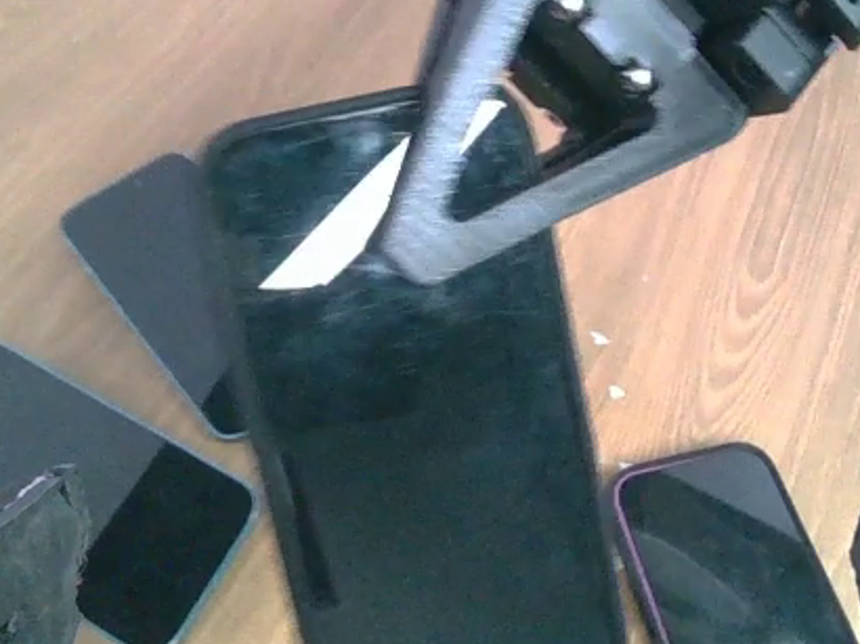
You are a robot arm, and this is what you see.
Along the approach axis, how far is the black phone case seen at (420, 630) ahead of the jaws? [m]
0.054 meters.

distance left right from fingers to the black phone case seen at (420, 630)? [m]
Left: 0.009 meters.

